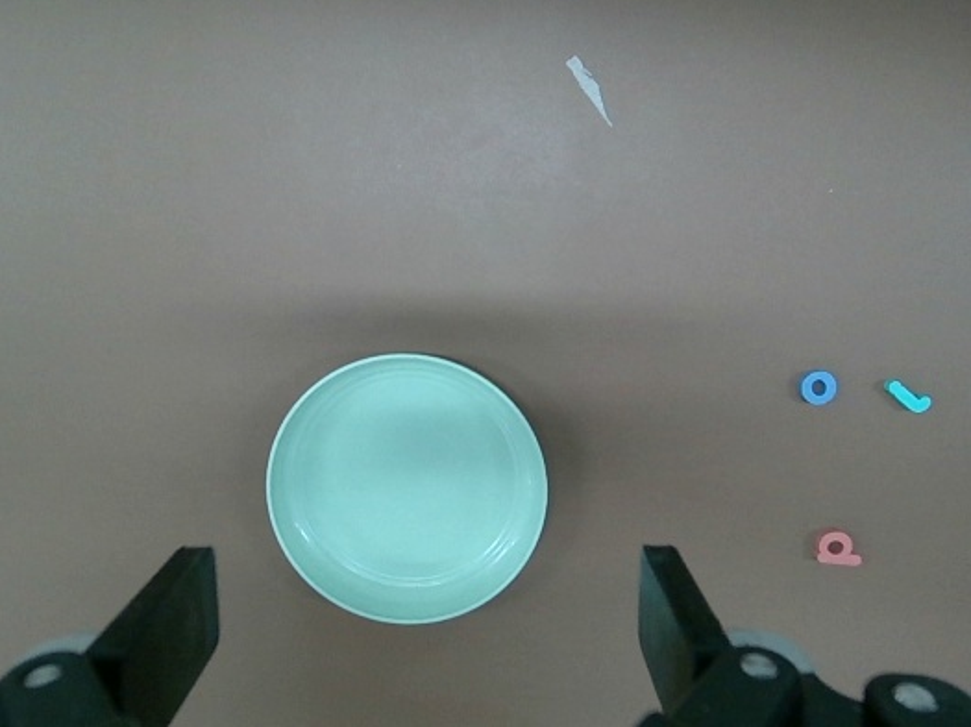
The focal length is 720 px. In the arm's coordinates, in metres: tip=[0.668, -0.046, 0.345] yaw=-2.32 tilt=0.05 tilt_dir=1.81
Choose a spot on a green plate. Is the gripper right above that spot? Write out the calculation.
Green plate: at (407, 487)
Going straight down, the gripper lands at: (475, 313)
Offset right in the image: about -0.051 m
Offset up in the image: about -0.126 m
Image right, in the arm's axes = (cos(yaw), sin(yaw)) = (cos(-2.32), sin(-2.32)) = (-0.681, -0.732)
Image up, in the arm's axes = (-sin(yaw), cos(yaw)) = (0.732, -0.681)
Move = offset right * image right + offset up * image up = -0.051 * (-0.681, -0.732) + (-0.126) * (0.732, -0.681) = (-0.058, 0.123) m
Goal = tip + move = (0.668, -0.046) + (-0.058, 0.123) = (0.610, 0.077) m
Distance to move = sqrt((-0.058)^2 + 0.123^2) = 0.136 m
Lined up (within 0.02 m)? 0.136 >= 0.02, so no
